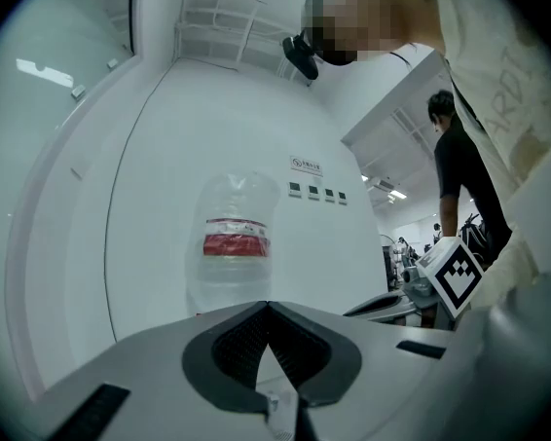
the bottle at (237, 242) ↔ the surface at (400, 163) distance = 3946 mm.
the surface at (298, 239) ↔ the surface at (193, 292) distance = 555 mm.
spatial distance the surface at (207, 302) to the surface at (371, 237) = 1220 mm.
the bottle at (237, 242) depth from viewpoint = 387 mm.
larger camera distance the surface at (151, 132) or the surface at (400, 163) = The surface at (400, 163).
